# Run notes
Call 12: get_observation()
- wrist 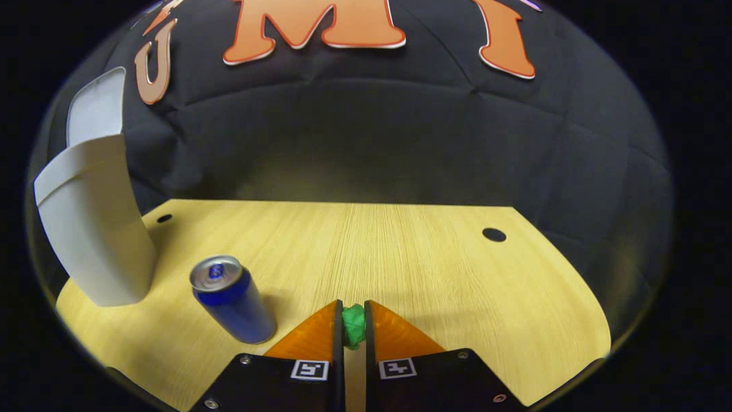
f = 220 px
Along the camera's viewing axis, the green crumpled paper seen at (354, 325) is 11.4 cm out.
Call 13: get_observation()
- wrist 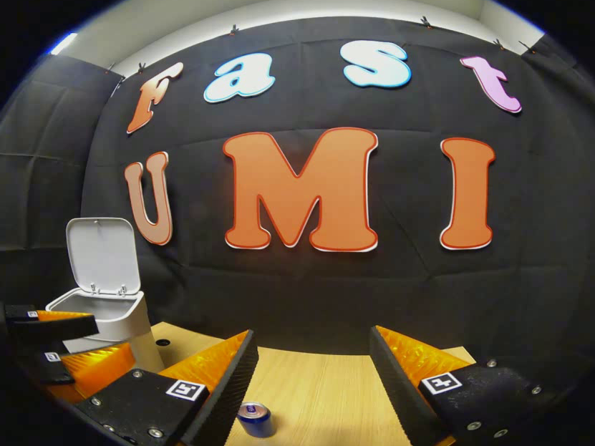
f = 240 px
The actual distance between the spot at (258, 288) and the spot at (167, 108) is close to 70.3 cm.
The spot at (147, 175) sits 58.5 cm from the camera.
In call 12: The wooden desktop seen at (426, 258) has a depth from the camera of 31.9 cm.
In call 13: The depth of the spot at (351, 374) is 44.4 cm.
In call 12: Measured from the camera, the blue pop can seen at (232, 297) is 12.8 cm away.
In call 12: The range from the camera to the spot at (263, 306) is 17.0 cm.
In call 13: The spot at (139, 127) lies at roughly 60.0 cm from the camera.
